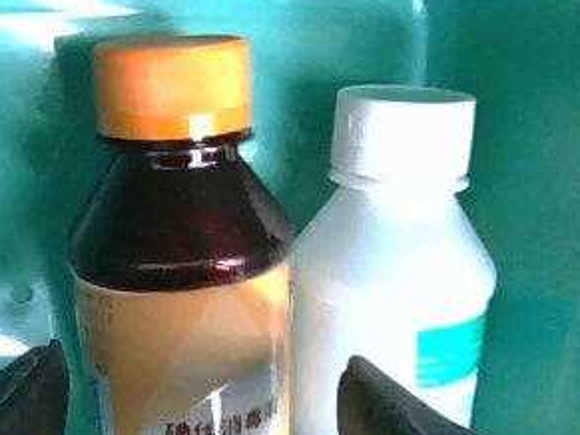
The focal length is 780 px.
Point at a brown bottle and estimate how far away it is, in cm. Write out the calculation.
Location: (178, 238)
Edge pixels: (76, 291), (288, 291)
Apparent size = 288 - 76 = 212 px
Physical size ≈ 4.2 cm
Distance from the camera = focal length × physical size / apparent size = 780 × 4.2 / 212 = 15.5 cm
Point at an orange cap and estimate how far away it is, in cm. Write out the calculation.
Location: (166, 86)
Edge pixels: (96, 87), (250, 87)
Apparent size = 250 - 96 = 154 px
Physical size ≈ 2.9 cm
Distance from the camera = focal length × physical size / apparent size = 780 × 2.9 / 154 = 14.7 cm
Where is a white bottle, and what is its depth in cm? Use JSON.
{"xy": [391, 266], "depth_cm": 16.2}
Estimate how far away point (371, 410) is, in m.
0.12
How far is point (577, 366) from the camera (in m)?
0.16
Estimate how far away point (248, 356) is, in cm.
15.2
